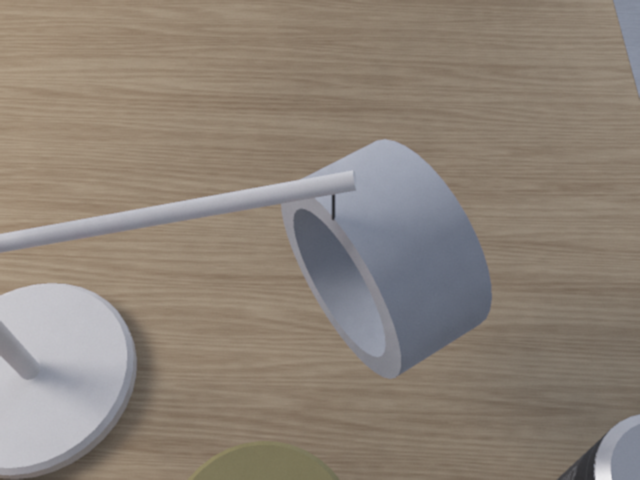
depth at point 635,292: 44.5 centimeters.
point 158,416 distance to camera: 40.5 centimeters.
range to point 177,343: 43.0 centimeters.
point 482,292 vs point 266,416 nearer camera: Point 482,292.
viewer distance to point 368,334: 34.5 centimeters.
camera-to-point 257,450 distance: 25.6 centimeters.
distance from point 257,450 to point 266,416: 15.1 centimeters.
